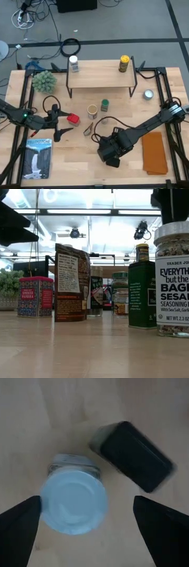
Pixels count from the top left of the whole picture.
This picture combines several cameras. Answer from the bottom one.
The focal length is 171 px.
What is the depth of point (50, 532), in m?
0.23
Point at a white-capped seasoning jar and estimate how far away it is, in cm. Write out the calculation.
Pixel: (73, 500)
Edges: (40, 494), (106, 494)
Apparent span = 106 - 40 = 66 px
Real span ~ 4.1 cm
Distance from the camera = focal length * real span / apparent span = 171 * 4.1 / 66 = 10.6 cm
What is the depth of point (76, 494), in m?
0.10
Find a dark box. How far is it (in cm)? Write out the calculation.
Pixel: (132, 455)
Edges: (119, 471), (146, 437)
Apparent span = sqrt((146 - 119)**2 + (471 - 437)**2) = 43 px
Real span ~ 3.1 cm
Distance from the camera = focal length * real span / apparent span = 171 * 3.1 / 43 = 12.3 cm
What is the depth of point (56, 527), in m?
0.11
